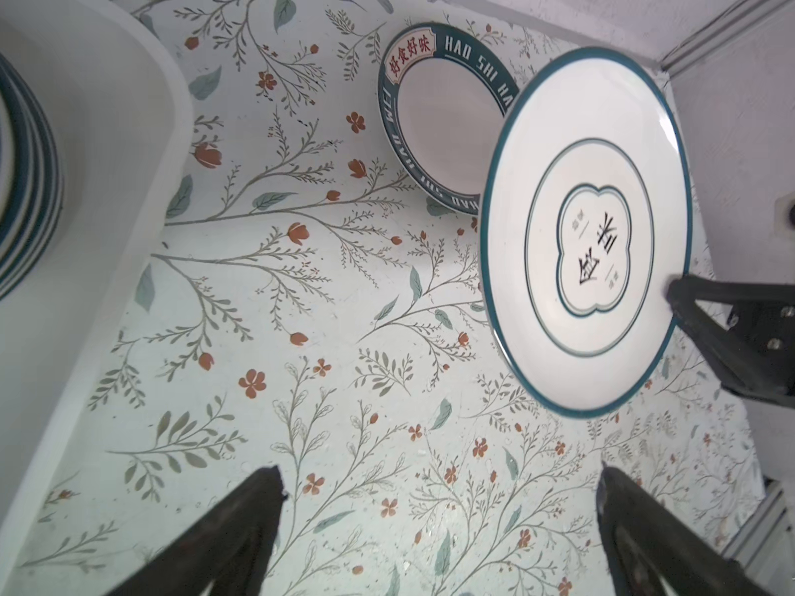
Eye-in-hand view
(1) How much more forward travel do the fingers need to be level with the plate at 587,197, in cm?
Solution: 12.4
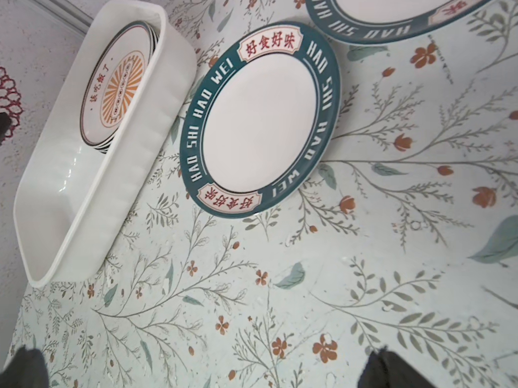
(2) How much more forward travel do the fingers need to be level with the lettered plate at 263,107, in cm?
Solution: 25.2
